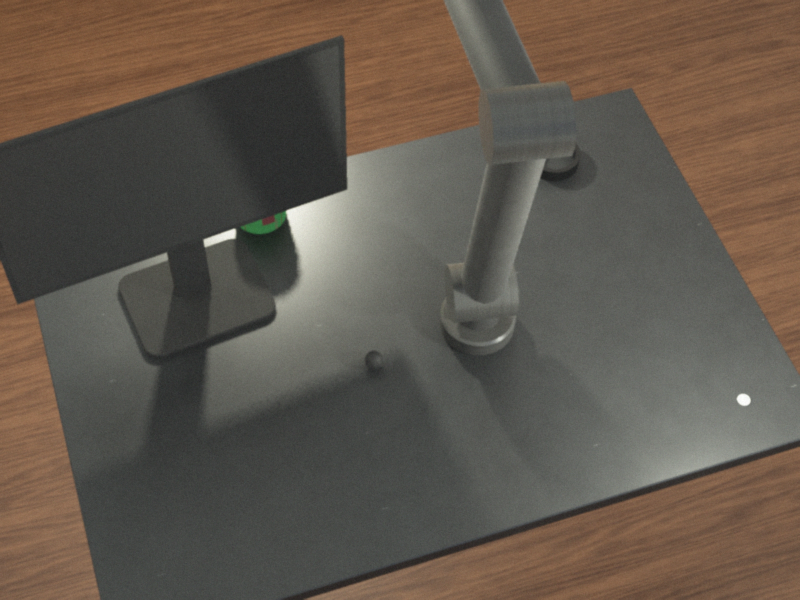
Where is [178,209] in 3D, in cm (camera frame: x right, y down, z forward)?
(-32.3, -13.2, 196.0)

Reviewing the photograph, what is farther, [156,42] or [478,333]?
[156,42]

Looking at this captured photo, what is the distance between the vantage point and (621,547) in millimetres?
2880

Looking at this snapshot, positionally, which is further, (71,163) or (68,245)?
(68,245)

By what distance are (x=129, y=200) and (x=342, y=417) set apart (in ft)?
1.499

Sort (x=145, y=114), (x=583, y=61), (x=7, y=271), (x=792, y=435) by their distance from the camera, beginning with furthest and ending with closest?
(x=583, y=61)
(x=792, y=435)
(x=7, y=271)
(x=145, y=114)

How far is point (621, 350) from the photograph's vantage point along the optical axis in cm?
211.8

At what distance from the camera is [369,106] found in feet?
11.758

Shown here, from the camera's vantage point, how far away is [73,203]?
1.852 metres

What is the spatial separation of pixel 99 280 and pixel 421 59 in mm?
1724

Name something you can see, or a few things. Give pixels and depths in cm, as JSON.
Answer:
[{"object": "ball", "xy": [373, 359], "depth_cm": 206.8}]

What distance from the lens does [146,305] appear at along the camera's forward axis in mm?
2137

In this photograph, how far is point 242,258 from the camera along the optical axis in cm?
219.3

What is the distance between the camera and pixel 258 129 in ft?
6.236

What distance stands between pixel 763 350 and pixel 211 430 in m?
0.871

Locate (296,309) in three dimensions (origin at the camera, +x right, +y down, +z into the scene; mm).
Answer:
(-166, 15, 2150)

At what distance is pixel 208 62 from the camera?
12.020 feet

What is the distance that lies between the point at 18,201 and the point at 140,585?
558 millimetres
